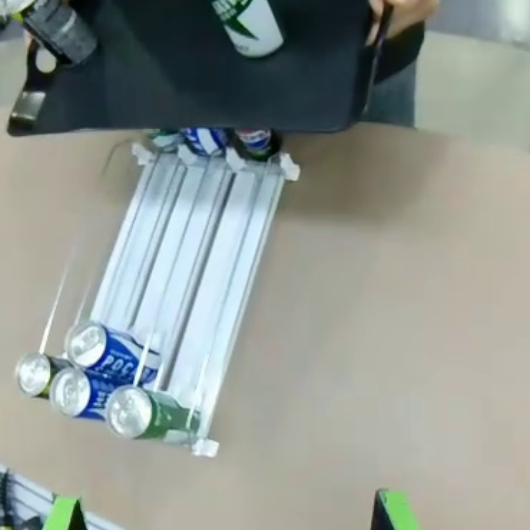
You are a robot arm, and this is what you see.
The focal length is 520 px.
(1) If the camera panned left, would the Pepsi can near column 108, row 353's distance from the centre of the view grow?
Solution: no
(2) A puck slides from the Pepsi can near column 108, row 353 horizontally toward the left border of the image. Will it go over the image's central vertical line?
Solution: no
